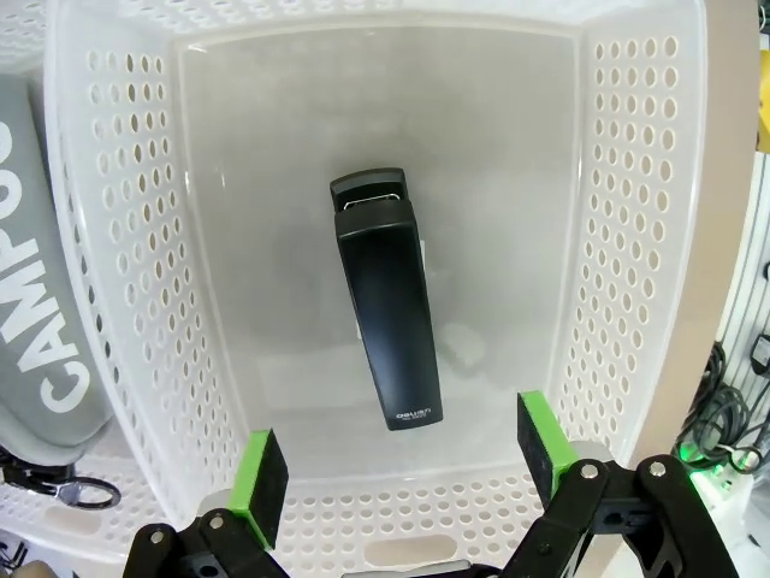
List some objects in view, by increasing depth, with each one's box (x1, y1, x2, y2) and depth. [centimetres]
gray pencil case: [0, 75, 112, 465], 17.1 cm
white plastic basket: [46, 0, 732, 576], 18.9 cm
white plastic basket: [0, 430, 165, 564], 20.0 cm
white plastic basket: [717, 153, 770, 423], 41.0 cm
black cable: [674, 342, 770, 474], 43.3 cm

